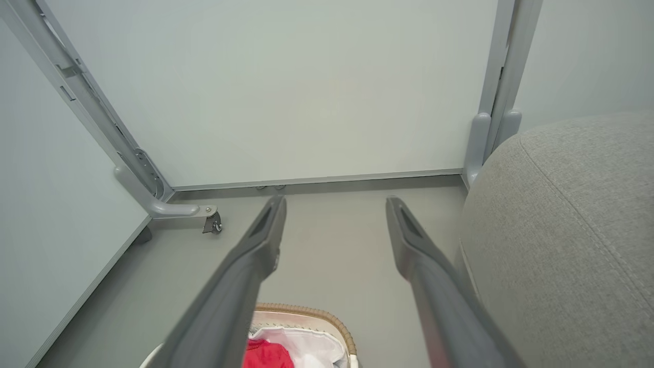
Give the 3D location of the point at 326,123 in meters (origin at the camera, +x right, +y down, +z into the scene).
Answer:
(-0.001, -0.150, 0.639)

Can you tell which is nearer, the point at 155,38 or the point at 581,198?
the point at 581,198

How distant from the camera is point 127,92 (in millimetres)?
641

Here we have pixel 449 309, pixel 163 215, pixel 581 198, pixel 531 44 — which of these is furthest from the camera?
pixel 163 215

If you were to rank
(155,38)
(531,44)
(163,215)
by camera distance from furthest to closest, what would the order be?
(163,215), (155,38), (531,44)

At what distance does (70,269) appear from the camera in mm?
534

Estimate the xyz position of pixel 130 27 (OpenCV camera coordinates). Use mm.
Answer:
(-436, -346, 536)

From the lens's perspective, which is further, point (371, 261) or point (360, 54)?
point (371, 261)

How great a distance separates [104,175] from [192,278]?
0.344 meters

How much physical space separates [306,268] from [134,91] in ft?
2.076

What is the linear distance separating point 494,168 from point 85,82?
2.967ft

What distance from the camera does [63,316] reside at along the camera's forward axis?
51.2 centimetres

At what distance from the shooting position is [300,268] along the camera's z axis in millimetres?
609

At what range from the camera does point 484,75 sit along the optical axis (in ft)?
1.737

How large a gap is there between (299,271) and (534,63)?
0.684 meters

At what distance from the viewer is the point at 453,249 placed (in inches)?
22.78

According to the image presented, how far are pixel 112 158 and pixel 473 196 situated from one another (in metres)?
0.837

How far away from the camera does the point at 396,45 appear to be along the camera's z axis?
0.512 m

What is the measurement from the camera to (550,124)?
33.8 centimetres

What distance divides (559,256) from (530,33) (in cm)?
47.1

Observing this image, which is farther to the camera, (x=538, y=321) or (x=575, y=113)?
(x=575, y=113)

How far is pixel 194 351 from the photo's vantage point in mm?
53

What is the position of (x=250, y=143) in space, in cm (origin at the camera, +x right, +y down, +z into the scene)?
(-21.4, -10.9, 70.2)
